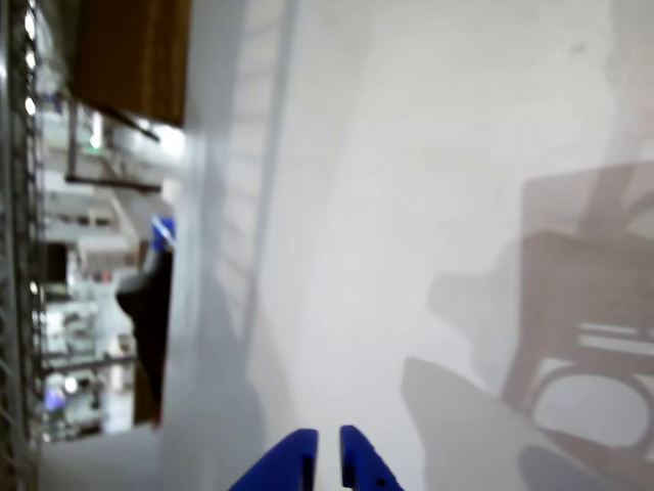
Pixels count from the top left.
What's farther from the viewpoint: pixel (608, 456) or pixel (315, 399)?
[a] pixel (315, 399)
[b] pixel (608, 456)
[a]
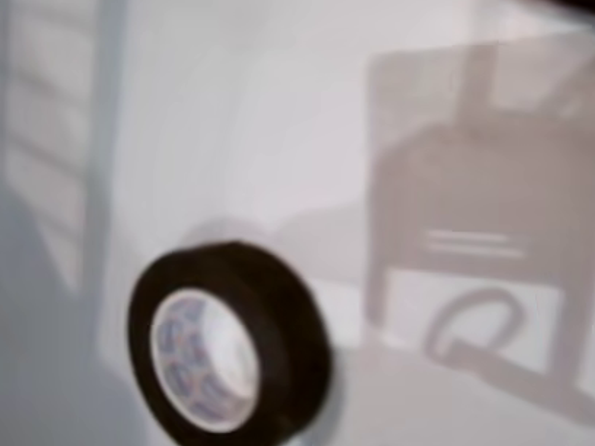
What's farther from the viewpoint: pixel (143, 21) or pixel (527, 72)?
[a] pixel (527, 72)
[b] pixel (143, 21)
[b]
